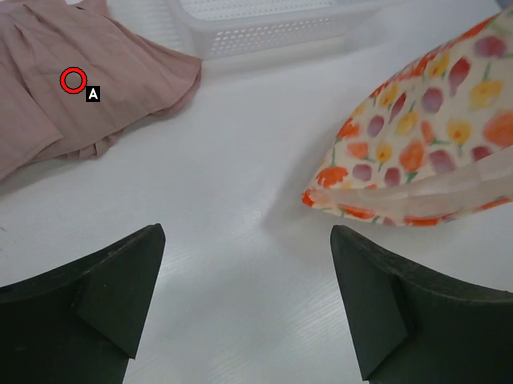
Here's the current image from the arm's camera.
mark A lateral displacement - left: 18.2cm
